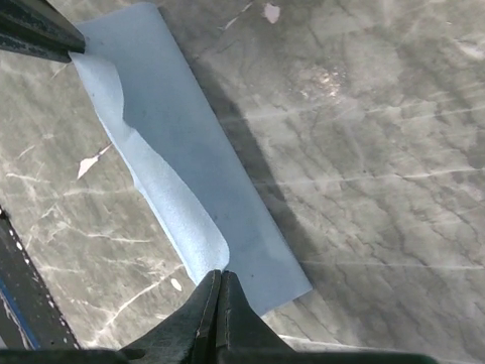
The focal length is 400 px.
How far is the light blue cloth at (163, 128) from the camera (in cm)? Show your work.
Physical span ≈ 14.1 cm
Edges: (102, 18), (266, 312)
Span in pixels = √((266 − 102)² + (312 − 18)²) = 337 px
Depth = focal length × physical span ÷ span in pixels = 400 × 14.1 ÷ 337 = 16.7 cm
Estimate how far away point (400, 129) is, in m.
0.135
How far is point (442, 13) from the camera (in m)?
0.119
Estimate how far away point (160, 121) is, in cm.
16.3
